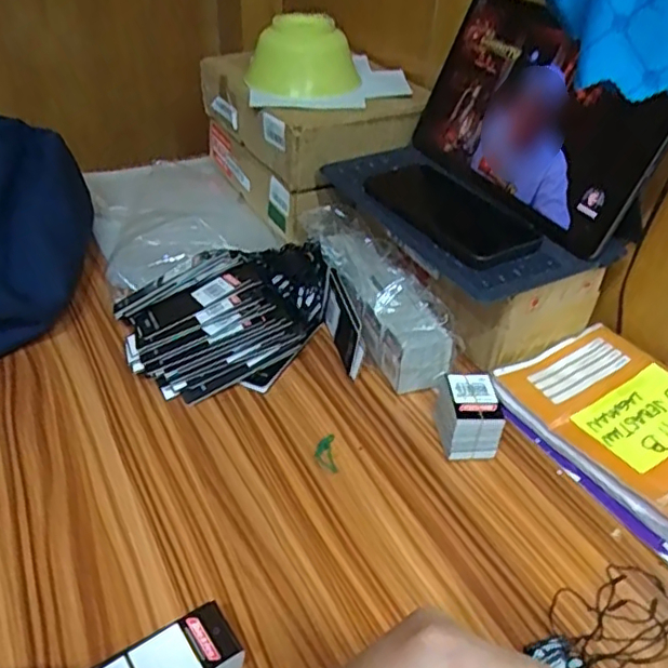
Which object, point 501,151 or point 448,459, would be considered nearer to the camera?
point 448,459

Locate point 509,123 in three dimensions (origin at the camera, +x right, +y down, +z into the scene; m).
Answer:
(0.162, -0.194, 0.603)

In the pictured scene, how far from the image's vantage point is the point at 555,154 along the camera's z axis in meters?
0.573

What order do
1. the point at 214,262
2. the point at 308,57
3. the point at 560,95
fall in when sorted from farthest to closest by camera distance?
the point at 308,57 → the point at 214,262 → the point at 560,95

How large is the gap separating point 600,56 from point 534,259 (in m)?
0.186

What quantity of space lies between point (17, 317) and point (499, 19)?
1.748 ft

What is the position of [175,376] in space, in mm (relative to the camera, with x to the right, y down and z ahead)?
(-137, 37, 566)

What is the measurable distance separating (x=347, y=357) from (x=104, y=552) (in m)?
0.261

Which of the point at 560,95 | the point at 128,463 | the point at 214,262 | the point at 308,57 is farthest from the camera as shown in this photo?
the point at 308,57

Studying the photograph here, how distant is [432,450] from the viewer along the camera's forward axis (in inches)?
21.08

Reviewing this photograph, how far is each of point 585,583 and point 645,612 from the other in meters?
0.039

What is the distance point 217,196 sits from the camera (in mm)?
851

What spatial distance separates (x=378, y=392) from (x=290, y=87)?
1.221 ft

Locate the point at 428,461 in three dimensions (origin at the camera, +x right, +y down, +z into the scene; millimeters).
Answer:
(76, 102, 526)

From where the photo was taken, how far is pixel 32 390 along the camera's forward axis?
1.860 ft

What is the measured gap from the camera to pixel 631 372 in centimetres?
58.0

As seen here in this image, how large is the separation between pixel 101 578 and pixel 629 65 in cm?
47.2

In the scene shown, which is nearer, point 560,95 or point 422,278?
point 560,95

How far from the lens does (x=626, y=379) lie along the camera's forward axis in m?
0.576

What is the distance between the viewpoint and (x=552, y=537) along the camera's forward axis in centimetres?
47.1

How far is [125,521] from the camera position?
1.529 ft

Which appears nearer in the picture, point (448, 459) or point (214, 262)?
point (448, 459)

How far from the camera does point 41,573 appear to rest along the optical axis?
1.420 feet
